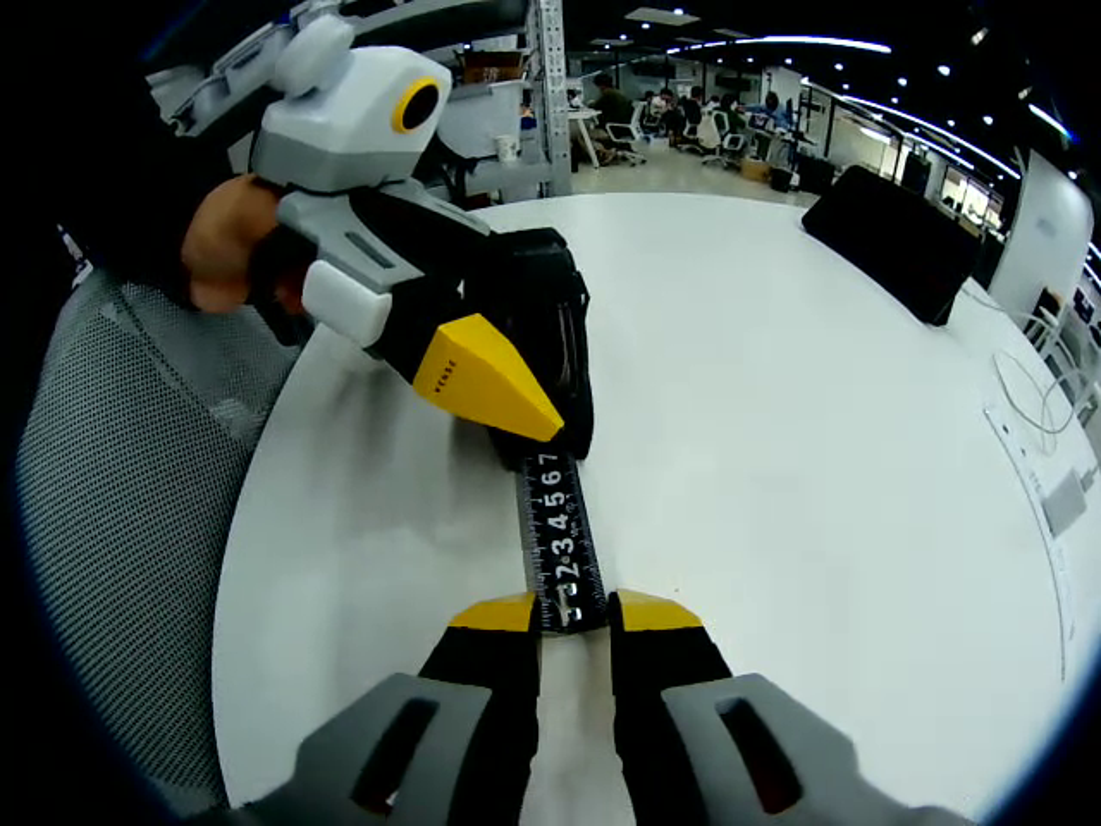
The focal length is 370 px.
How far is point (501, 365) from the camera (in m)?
0.111
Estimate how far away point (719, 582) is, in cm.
12.2
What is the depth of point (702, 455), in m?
0.160
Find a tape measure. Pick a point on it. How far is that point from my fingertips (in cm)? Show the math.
Where the fingertips would meet: pixel (575, 590), depth ≈ 12.5 cm
Tape measure: pixel (563, 572), depth ≈ 11.7 cm
Ahead = object depth - fingertip depth = 11.7 - 12.5 = -0.8 cm
Right of the fingertips ≈ -0.4 cm
Down from the fingertips ≈ -1.2 cm
Total distance = sqrt(ahead^2 + right^2 + down^2) = sqrt((-0.8)^2 + (-0.4)^2 + (-1.2)^2) = 1.5 cm
